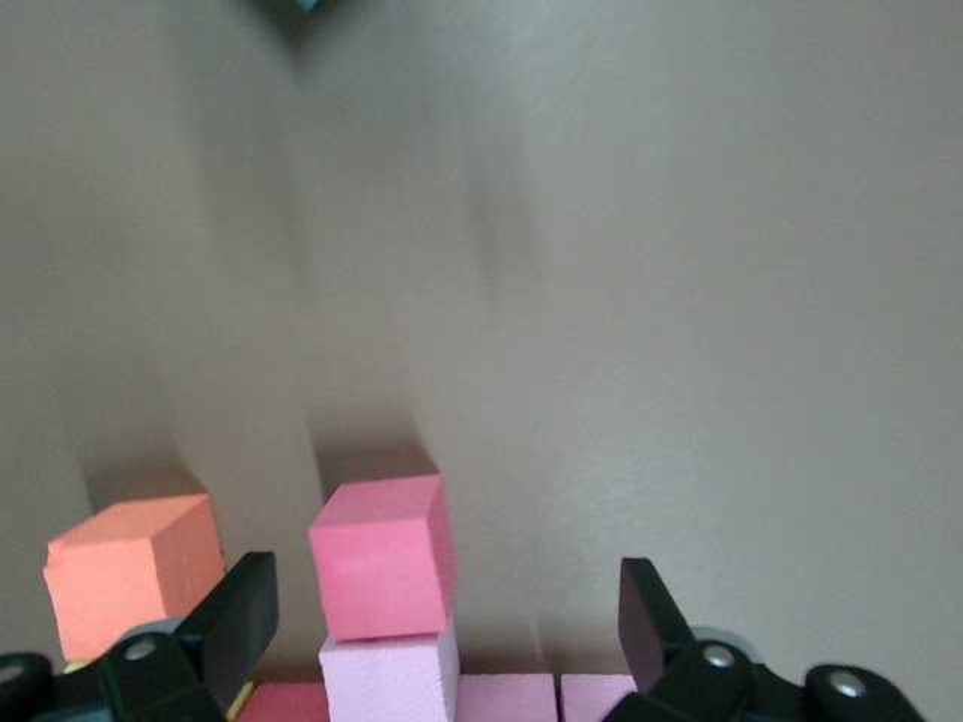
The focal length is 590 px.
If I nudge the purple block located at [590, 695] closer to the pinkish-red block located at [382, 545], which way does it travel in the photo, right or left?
left
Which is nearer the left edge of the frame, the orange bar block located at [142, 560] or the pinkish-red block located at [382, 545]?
the orange bar block
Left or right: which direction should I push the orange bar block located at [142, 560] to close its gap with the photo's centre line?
right
